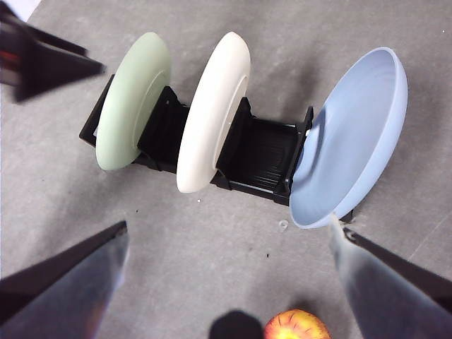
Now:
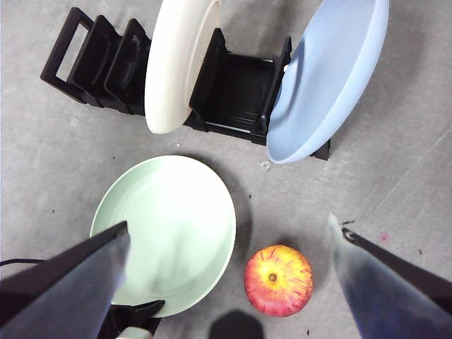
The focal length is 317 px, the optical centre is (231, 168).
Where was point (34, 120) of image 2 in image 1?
[65, 172]
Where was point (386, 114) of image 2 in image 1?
[402, 179]
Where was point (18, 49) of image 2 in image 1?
[57, 106]
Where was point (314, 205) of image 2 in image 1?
[333, 268]
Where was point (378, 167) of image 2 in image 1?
[396, 232]
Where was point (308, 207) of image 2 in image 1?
[326, 270]
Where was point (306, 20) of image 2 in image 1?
[322, 88]
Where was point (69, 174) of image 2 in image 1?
[93, 225]
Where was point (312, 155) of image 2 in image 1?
hidden
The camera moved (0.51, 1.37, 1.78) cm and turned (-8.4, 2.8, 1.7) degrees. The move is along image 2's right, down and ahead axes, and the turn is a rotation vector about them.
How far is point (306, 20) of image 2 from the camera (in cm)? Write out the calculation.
Match in image 1: (322, 88)
Lens distortion: small
Without the rotation = (322, 88) rotated by (8.4, -2.8, -1.7) degrees = (306, 35)
Disparity in y = 35 − 20 = 15 px
Pixels from centre = 35 − 168 = -133 px
Depth = (focal length × move down − pixels from centre × move ahead) / disparity = (317 × 1.37 − (-133) × 1.78) / 15 = (434.29 − (-236.74)) / 15 = 671.03 / 15 = 44.7 cm
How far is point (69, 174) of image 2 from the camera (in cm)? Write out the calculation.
Match in image 1: (93, 225)
Lens distortion: small
Without the rotation = (93, 225) rotated by (8.4, -2.8, -1.7) degrees = (78, 183)
Disparity in x = 78 − 69 = 9 px, too small to triangulate
Depth by eye ≈ 48.8 cm
